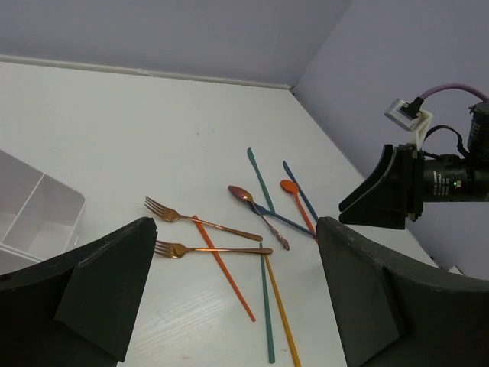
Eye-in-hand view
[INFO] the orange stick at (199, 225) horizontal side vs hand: left
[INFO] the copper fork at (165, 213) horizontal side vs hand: left
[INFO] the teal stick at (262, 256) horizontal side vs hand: right
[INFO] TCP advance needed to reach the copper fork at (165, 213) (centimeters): 18.2
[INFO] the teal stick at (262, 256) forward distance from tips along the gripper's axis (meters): 0.148
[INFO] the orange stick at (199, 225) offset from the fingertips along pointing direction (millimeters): 177
